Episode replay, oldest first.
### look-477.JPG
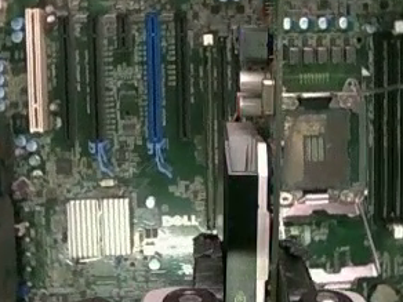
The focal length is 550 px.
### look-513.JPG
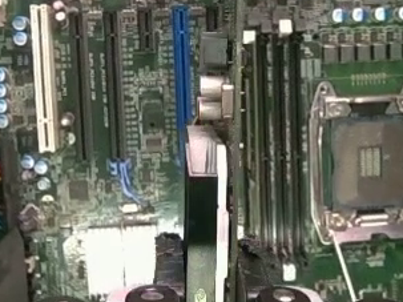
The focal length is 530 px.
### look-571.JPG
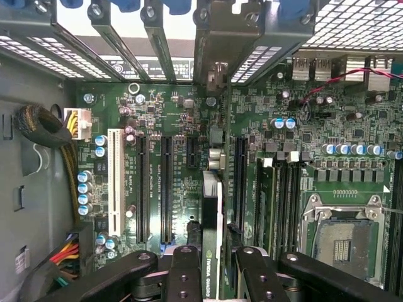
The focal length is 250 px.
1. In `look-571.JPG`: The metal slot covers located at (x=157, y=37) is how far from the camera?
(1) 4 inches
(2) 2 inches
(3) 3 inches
(1)
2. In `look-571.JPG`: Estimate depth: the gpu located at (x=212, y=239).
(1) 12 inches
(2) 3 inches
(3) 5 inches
(3)
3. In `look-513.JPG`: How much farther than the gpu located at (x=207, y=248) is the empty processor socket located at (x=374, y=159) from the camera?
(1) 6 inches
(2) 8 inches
(2)
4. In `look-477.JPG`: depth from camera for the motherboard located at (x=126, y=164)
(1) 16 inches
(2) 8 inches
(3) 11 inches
(1)
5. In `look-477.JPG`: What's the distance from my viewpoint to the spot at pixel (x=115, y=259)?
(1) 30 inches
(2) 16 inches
(2)
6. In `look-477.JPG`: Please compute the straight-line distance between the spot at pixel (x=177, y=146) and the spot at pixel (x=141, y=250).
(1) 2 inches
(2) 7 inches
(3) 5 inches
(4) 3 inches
(4)
